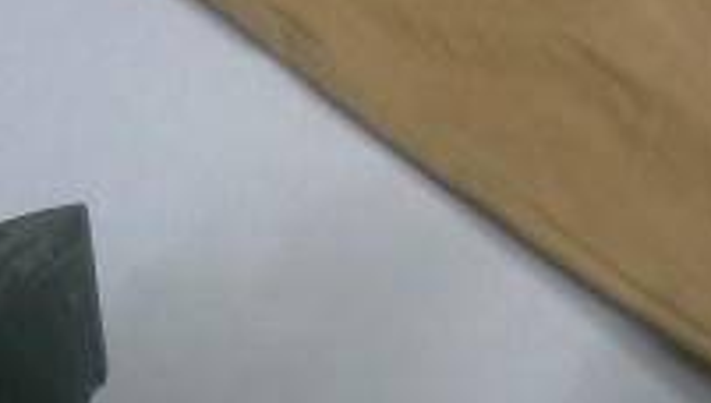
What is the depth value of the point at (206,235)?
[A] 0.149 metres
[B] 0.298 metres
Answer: A
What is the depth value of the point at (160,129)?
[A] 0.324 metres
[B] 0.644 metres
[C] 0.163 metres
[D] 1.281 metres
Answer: C
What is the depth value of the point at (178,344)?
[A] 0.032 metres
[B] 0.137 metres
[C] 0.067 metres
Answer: B
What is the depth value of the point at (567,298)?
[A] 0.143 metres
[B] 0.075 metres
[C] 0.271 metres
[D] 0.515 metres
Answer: A
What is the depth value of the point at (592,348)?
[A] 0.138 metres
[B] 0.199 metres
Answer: A
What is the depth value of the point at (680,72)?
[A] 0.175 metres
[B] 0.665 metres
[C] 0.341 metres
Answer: A
